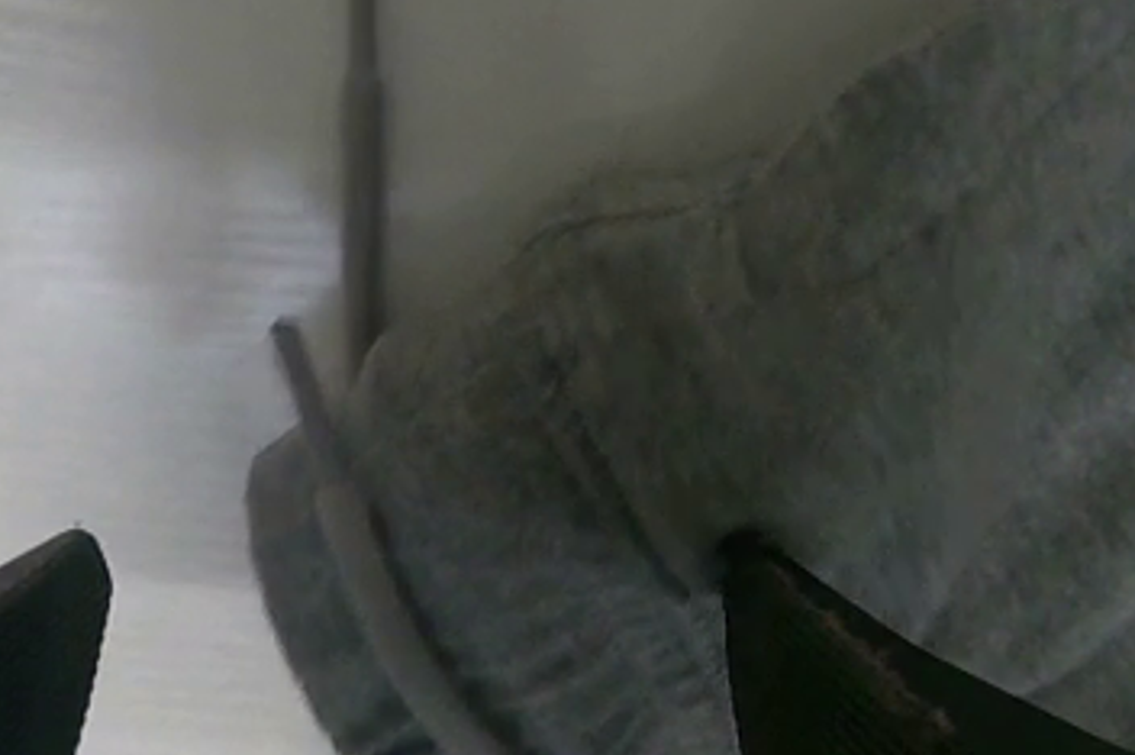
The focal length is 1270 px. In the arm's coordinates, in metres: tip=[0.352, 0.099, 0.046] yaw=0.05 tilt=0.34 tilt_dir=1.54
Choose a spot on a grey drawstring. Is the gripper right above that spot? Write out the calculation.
Grey drawstring: at (388, 627)
Going straight down, the gripper lands at: (407, 528)
Error right in the picture: about -0.002 m
Error up in the picture: about -0.012 m
Picture right, in the arm's axes = (cos(yaw), sin(yaw)) = (cos(0.05), sin(0.05)) = (0.999, 0.050)
Picture up, in the arm's axes = (-sin(yaw), cos(yaw)) = (-0.050, 0.999)
Move = error right * picture right + error up * picture up = -0.002 * (0.999, 0.050) + (-0.012) * (-0.050, 0.999) = (-0.001, -0.012) m
New position = tip + move = (0.352, 0.099) + (-0.001, -0.012) = (0.351, 0.087) m
Distance to move = sqrt((-0.001)^2 + (-0.012)^2) = 0.012 m
Lined up (within 0.02 m)? 0.012 < 0.02, so yes
